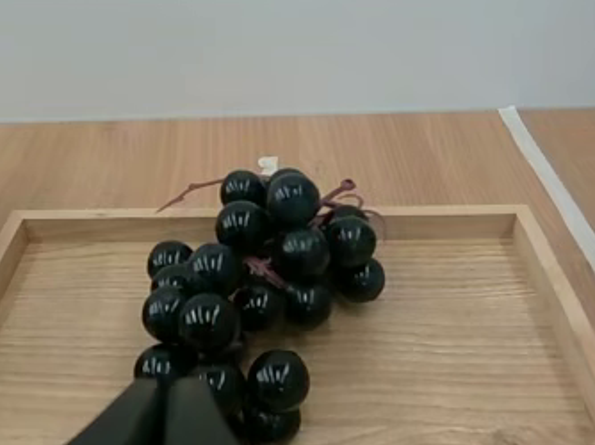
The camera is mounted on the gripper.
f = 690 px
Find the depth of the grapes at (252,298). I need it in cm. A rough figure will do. It's 26 cm away.
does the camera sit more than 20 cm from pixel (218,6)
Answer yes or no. Yes
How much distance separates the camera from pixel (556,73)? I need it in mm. Roughly 466 mm from the viewpoint.
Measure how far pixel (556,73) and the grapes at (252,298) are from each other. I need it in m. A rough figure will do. Close to 0.31 m.
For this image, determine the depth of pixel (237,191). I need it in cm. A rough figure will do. Approximately 30 cm.
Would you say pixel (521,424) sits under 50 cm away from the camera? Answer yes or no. Yes
